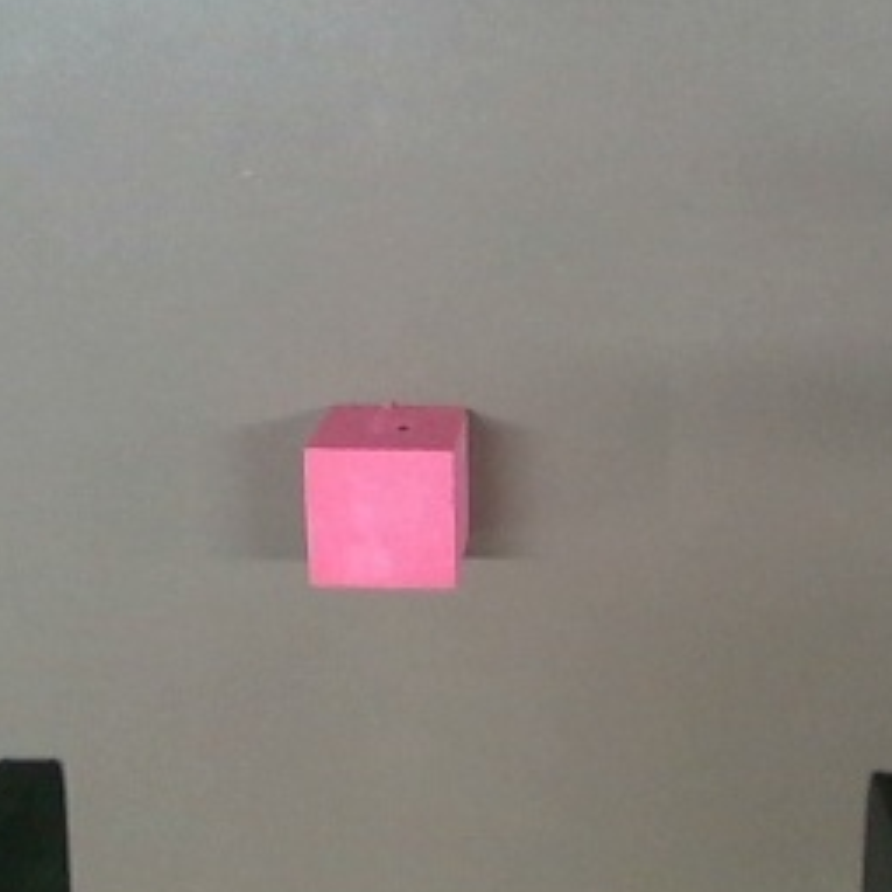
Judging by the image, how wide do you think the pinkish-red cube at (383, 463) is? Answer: roughly 2.5 inches
